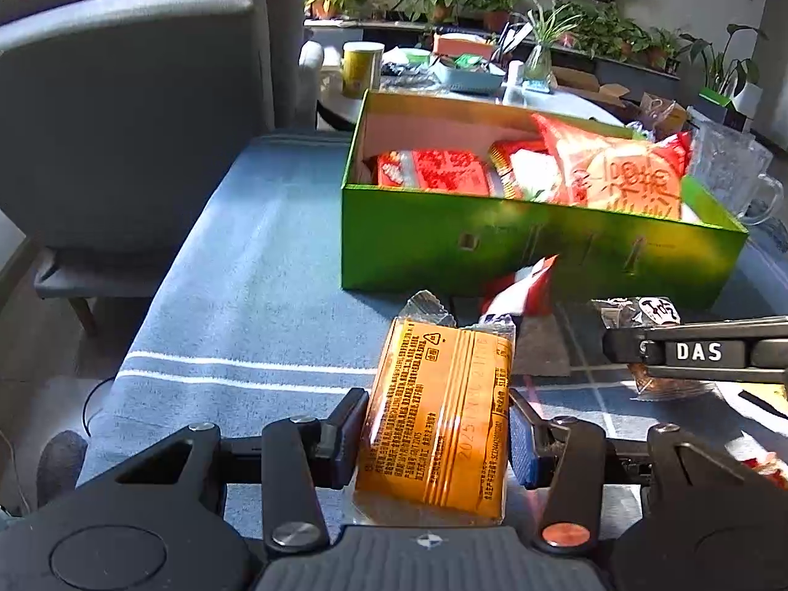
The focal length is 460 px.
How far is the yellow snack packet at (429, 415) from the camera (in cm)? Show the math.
True size ~ 3.8 cm
Edges: (369, 406), (507, 428)
Apparent size = sqrt((507 - 369)**2 + (428 - 406)**2) = 140 px
Distance from the camera = focal length * true size / apparent size = 460 * 3.8 / 140 = 12.5 cm
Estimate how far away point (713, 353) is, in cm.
15.7
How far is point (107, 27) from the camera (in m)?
0.31
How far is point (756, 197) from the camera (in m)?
0.35
